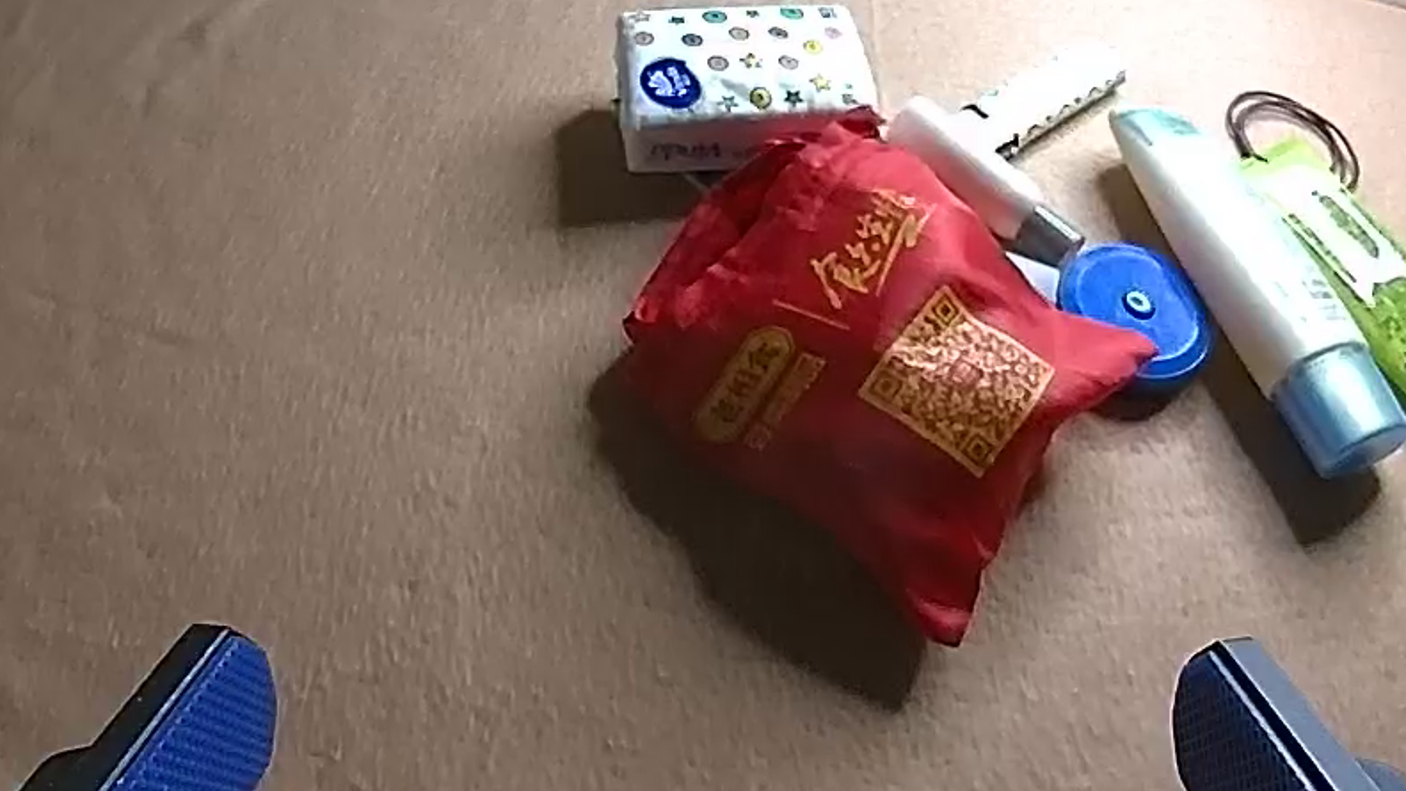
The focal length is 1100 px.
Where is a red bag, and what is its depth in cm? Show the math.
Pixel: (834, 333)
Opposite edges: (770, 495), (984, 227)
Size in pixels = sqrt((984 - 770)^2 + (495 - 227)^2) = 343 px
True size: about 8.8 cm
Distance from the camera = focal length * true size / size in pixels = 1100 * 8.8 / 343 = 28.2 cm
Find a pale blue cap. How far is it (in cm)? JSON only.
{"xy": [1339, 406], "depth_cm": 27.5}
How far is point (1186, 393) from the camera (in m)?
0.308
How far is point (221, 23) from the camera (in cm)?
38.6
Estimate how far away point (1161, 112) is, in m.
0.350
